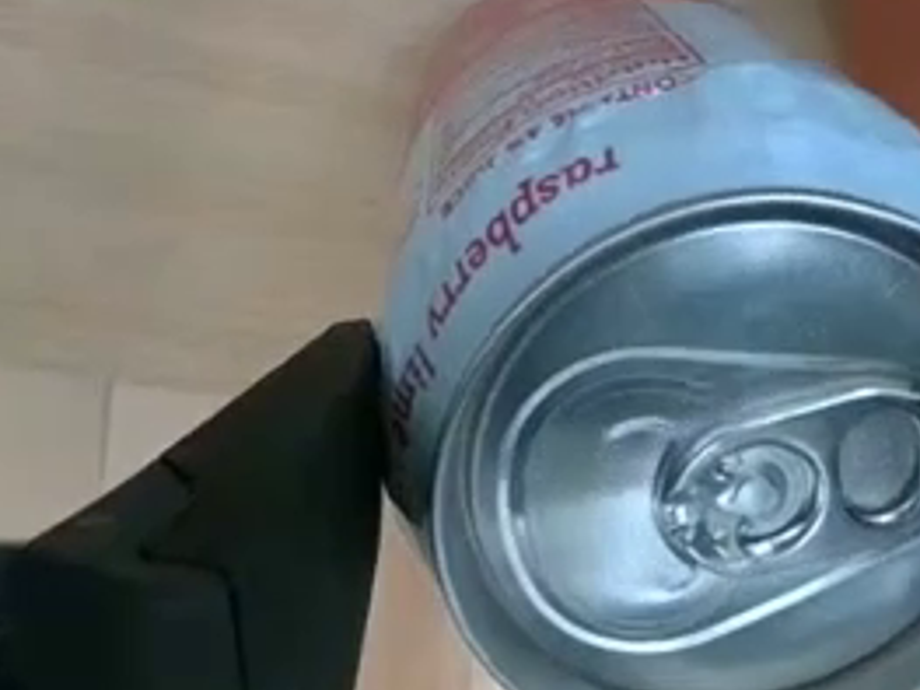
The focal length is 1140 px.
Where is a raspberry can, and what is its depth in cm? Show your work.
Position in the image: (687, 380)
Edge pixels: (495, 675), (875, 99)
Span in pixels = sqrt((875 - 495)^2 + (675 - 99)^2) = 690 px
True span ≈ 5.8 cm
Depth = focal length * true span / span in pixels = 1140 * 5.8 / 690 = 9.6 cm
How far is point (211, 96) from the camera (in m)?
0.214
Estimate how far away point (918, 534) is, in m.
0.097
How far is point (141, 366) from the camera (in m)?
0.216
